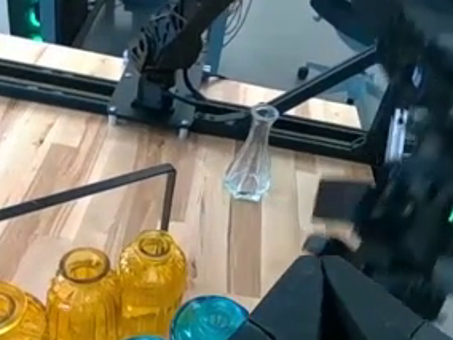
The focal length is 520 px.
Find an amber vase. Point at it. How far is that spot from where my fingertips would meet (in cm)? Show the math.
Where the fingertips would meet: pixel (325, 279), depth ≈ 11.0 cm
Amber vase: pixel (85, 297), depth ≈ 38.3 cm
Ahead = object depth - fingertip depth = 38.3 - 11.0 = 27.3 cm
Right of the fingertips ≈ -15.3 cm
Down from the fingertips ≈ 6.1 cm
Distance = √(ahead² + right² + down²) = √(27.3² + (-15.3)² + 6.1²) = 31.9 cm
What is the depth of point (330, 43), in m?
3.25
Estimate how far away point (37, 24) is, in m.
2.17
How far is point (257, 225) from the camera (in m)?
0.69
